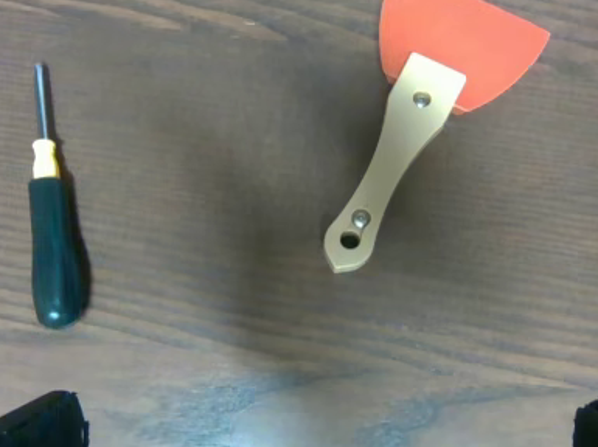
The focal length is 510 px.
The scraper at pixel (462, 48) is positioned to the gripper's right.
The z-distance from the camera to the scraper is 28.6 cm.
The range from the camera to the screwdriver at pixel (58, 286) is 24.2 cm.
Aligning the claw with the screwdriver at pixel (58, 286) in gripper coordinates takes 13.2 cm to the left and 5.2 cm down.
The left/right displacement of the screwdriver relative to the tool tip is 13.2 cm to the left.
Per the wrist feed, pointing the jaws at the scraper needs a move up.
